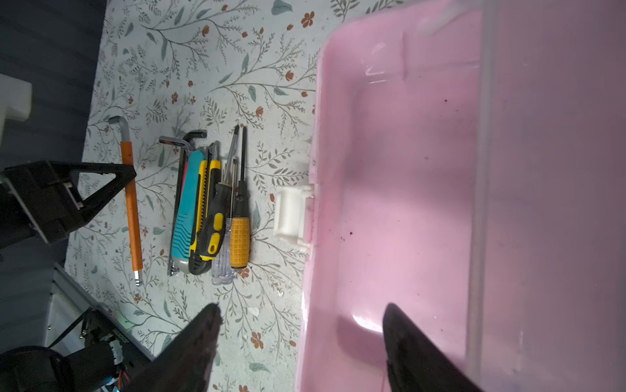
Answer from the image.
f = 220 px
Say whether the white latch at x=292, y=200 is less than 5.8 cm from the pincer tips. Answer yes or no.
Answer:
no
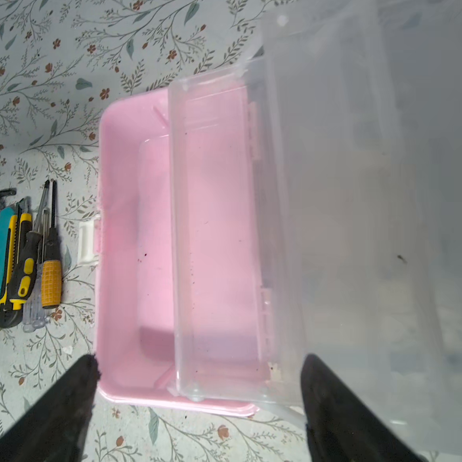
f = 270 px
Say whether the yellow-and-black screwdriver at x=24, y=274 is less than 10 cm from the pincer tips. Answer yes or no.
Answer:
no
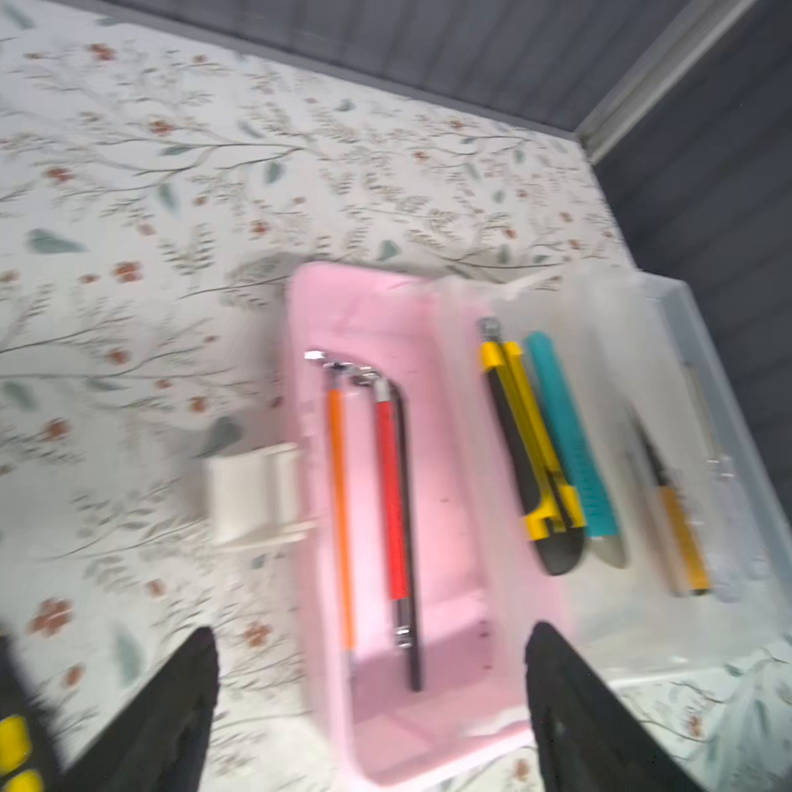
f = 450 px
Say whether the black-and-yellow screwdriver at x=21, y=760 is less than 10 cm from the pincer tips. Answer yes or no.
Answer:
no
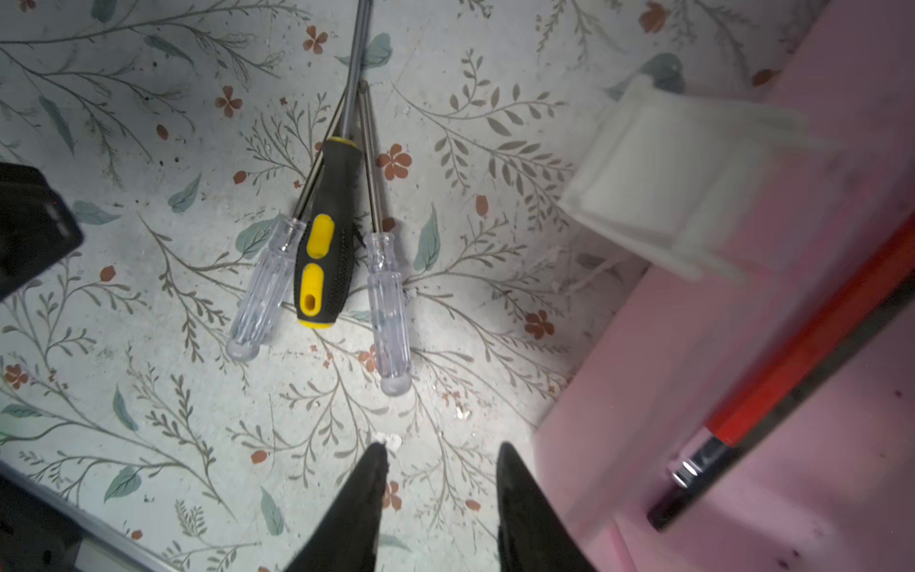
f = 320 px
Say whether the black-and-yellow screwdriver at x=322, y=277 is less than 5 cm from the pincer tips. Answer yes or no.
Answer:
no
